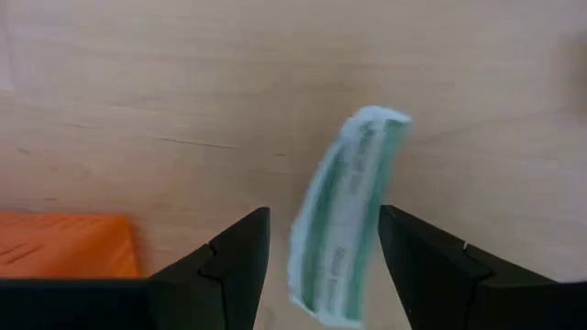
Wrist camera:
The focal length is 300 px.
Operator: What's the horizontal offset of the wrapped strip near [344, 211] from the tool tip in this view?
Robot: right 0.009 m
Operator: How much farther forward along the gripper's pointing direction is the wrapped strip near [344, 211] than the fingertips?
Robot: approximately 0.005 m
